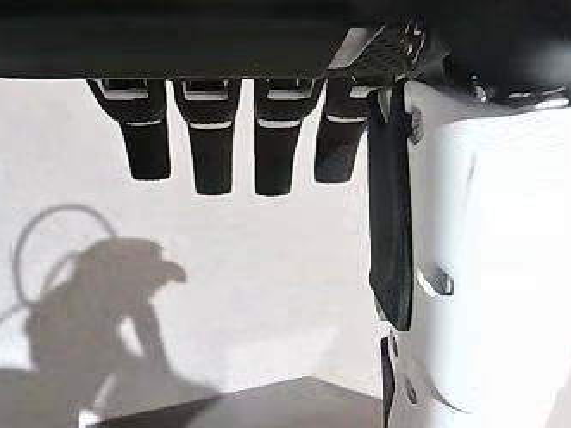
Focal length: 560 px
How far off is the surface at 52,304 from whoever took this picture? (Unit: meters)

roughly 0.382m

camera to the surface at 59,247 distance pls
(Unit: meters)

roughly 0.393m

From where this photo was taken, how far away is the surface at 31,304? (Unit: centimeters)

roughly 37.8cm

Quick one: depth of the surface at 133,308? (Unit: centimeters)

roughly 40.1cm

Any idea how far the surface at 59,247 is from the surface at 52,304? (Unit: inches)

roughly 1.6in

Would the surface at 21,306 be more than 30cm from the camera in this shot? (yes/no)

yes

